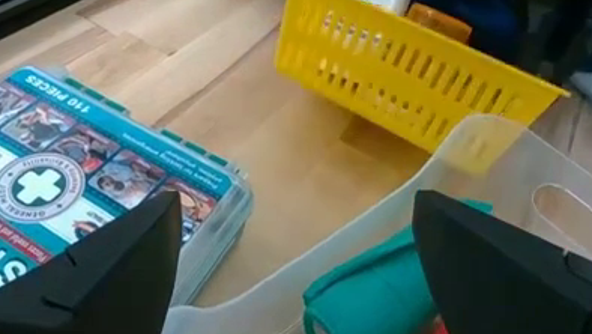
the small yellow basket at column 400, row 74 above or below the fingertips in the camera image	above
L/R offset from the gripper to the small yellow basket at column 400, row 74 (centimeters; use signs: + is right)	6.5
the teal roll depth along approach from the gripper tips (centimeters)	6.5
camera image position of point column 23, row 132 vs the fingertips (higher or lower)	higher
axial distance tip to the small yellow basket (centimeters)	15.3
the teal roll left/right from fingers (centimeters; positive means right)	3.6
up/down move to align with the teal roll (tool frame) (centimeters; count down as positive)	8.4
